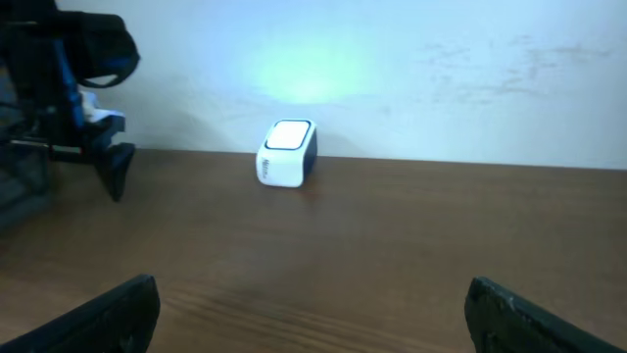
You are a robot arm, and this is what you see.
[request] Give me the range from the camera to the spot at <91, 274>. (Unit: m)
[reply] It's about 0.415 metres away.
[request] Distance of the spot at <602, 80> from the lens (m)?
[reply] Approximately 0.482 metres.
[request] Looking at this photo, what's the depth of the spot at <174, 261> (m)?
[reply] It's roughly 0.424 metres from the lens.
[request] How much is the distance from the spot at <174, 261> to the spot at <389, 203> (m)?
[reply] My estimate is 0.322 metres.
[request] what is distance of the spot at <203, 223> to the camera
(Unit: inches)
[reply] Looks like 19.7 inches.
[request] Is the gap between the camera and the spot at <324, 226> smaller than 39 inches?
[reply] Yes
